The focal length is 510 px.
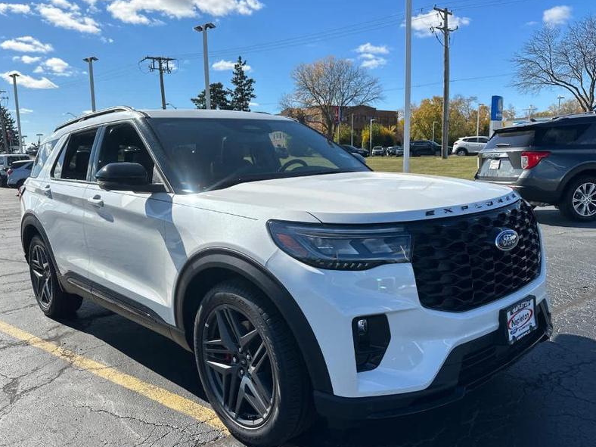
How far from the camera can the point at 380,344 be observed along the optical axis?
218cm

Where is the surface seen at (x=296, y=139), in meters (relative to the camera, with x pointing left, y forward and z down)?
(0.02, 4.08, -0.67)

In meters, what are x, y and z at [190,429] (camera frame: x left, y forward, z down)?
(0.61, 2.87, 1.18)

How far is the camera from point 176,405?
124 inches

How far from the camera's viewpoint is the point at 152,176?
327 cm

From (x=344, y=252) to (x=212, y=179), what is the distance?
1.26 m

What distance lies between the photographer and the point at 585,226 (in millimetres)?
8970

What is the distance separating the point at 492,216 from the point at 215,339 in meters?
1.58

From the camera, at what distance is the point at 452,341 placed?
2.25 m

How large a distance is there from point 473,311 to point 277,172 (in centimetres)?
165

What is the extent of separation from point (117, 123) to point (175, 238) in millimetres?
1367

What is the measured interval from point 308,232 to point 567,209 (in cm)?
849

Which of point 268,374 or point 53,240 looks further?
point 53,240

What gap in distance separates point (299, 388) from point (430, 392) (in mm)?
583

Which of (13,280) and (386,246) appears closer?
(386,246)

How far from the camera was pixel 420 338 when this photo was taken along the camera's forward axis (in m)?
2.21

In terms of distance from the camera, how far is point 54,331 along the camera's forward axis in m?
4.54

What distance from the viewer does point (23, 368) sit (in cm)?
375

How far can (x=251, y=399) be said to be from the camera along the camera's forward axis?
2.61 m

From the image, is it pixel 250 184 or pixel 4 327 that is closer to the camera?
pixel 250 184

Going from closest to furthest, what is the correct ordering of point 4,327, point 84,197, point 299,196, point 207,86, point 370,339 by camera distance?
point 370,339, point 299,196, point 84,197, point 4,327, point 207,86

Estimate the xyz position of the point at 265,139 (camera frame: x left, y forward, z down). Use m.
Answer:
(0.24, 3.87, -0.63)

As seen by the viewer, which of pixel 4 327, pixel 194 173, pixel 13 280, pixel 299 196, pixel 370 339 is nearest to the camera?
pixel 370 339
